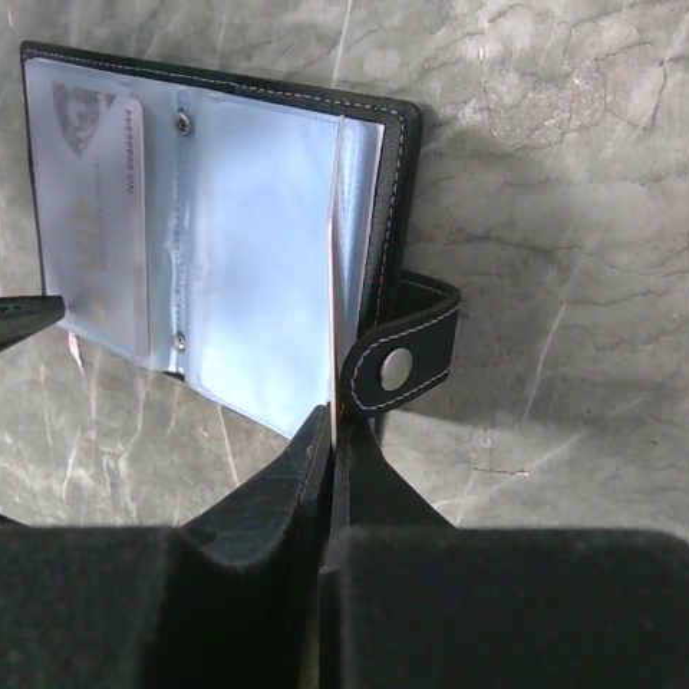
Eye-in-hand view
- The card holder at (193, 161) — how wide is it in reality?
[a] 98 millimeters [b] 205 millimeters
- [a] 98 millimeters
